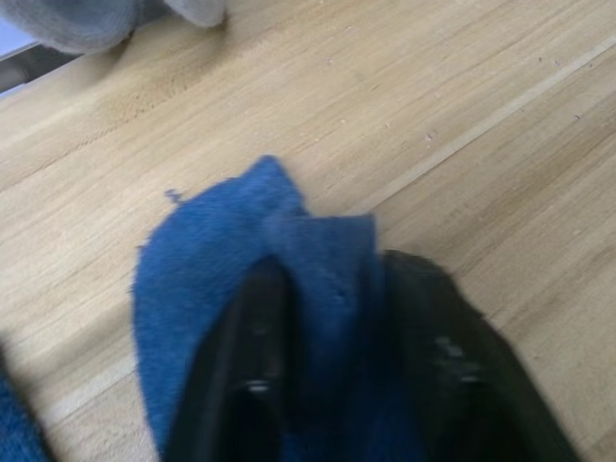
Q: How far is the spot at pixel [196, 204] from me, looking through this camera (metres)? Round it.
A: 0.10 metres from the camera.
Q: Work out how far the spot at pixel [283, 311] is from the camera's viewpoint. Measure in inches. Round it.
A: Around 3 inches.
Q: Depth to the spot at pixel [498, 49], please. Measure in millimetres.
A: 139 millimetres.
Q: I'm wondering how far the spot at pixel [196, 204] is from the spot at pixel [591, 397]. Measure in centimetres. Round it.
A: My estimate is 12 centimetres.
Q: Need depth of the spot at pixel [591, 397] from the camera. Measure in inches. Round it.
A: Its depth is about 4 inches.
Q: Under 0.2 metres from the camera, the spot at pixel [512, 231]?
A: yep
